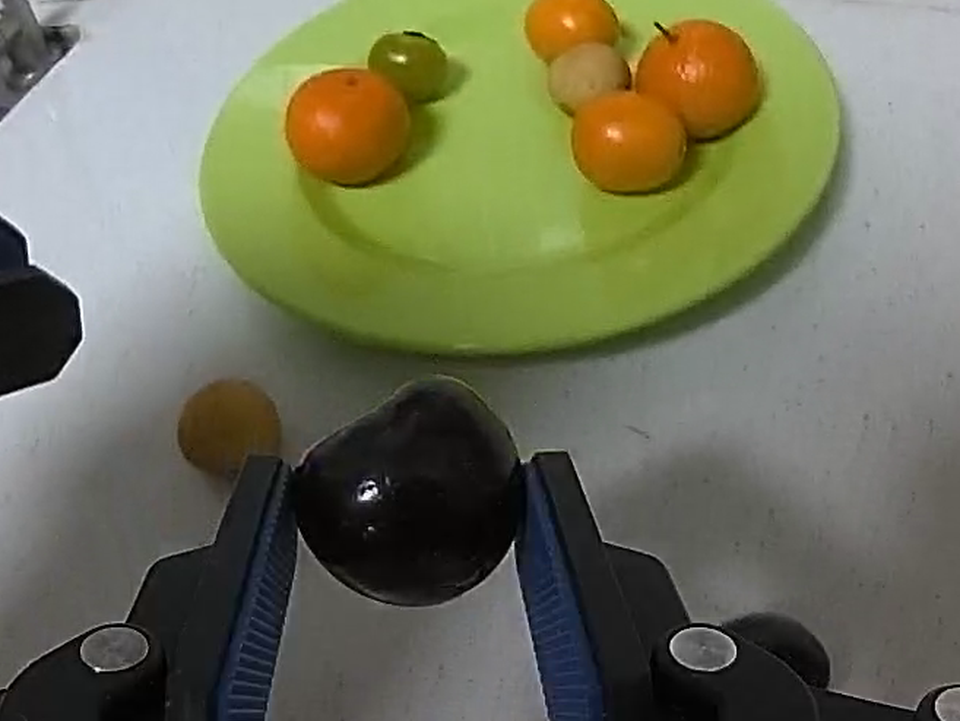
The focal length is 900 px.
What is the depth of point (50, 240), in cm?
33.5
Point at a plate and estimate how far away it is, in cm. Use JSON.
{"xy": [484, 243], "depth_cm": 27.6}
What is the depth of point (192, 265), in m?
0.305
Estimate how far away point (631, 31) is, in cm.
33.5
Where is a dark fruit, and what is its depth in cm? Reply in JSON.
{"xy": [411, 500], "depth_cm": 10.5}
